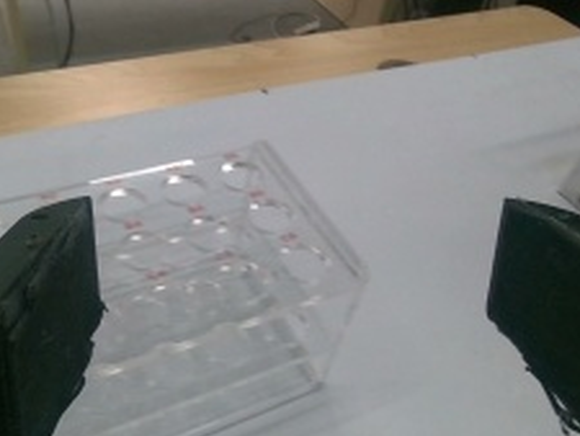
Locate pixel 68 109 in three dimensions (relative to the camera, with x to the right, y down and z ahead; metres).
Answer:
(-0.156, -0.076, 0.381)

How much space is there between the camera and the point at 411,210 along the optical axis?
0.331 metres

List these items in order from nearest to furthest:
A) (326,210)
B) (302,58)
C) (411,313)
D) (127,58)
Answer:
(411,313)
(326,210)
(302,58)
(127,58)

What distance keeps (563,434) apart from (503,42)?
0.424 meters

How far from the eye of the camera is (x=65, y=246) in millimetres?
82

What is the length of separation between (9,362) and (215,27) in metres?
2.009

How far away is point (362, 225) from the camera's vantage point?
0.315 meters

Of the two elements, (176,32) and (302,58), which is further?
(176,32)

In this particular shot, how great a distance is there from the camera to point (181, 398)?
0.209 m

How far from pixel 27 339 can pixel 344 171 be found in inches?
11.42

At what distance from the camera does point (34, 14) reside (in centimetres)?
176.0

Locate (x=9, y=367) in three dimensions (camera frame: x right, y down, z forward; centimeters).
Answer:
(-3.4, 1.8, 6.5)

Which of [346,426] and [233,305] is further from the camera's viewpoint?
[346,426]

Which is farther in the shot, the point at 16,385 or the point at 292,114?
the point at 292,114

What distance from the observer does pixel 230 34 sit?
75.31 inches

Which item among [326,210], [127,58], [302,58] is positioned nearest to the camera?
[326,210]

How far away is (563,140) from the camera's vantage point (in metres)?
0.411

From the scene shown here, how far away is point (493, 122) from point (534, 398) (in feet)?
0.727

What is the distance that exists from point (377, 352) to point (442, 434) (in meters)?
0.043

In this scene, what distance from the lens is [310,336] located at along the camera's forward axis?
0.214 meters

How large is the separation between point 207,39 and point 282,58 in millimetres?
1489

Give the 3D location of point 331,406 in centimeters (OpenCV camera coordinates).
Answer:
(1.7, 7.8, 23.3)

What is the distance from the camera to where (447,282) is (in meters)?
0.294
